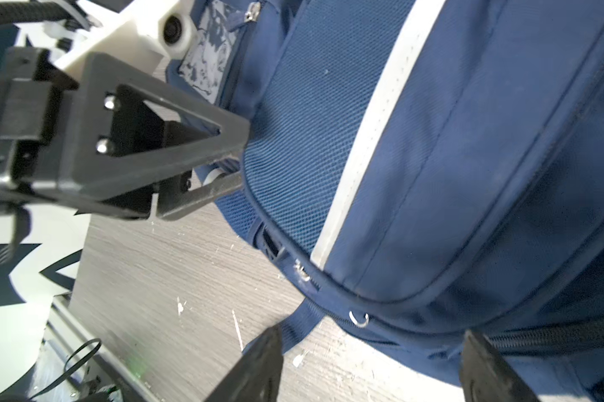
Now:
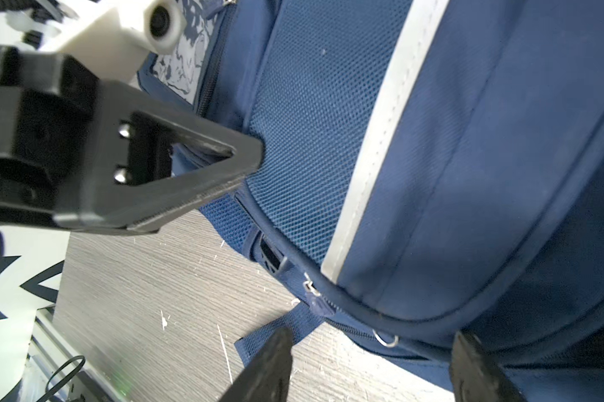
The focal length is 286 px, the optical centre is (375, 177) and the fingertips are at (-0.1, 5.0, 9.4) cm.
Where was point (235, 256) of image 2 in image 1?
[248, 245]
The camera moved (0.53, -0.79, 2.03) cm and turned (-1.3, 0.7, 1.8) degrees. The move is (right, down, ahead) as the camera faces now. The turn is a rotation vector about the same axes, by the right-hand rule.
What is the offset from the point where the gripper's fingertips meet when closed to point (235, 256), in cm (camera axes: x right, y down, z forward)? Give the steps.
Same point in image 1: (248, 245)
Lens distortion: small
With the camera's turn undone = (248, 245) rotated by (1.3, -0.7, -1.8) degrees = (247, 243)
Shift in y = 243 − 256 = -13 px
Pixels from centre = 243 − 177 = 66 px
Depth = (focal length × move down − pixels from centre × move ahead) ÷ shift = (286 × (-0.79) − 66 × 2.03) ÷ (-13) = (-225.94 − 133.98) ÷ (-13) = -359.92 ÷ (-13) = 27.7 cm
Right of the camera ≈ -13.5 cm
Down from the camera ≈ 7.2 cm
Offset = (right, down, depth) − fingertips = (-13.5, 7.2, 27.7) − (-0.1, 5.0, 9.4) = (-13.4, 2.2, 18.3) cm
Would closing now pinch that exact spot? no
